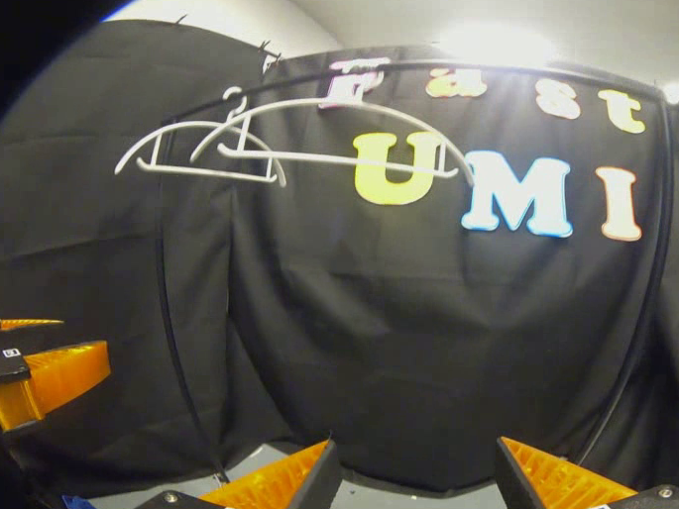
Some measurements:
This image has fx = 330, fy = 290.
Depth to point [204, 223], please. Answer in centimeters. That's 113.7 cm.
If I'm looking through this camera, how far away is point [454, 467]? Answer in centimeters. About 86.2 cm from the camera.
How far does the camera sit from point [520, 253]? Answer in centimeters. The depth is 85.1 cm.
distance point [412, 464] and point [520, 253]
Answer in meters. I'd say 0.954 m.
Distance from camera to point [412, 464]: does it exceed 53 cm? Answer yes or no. Yes
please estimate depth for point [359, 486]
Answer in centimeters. Roughly 93.8 cm from the viewpoint.
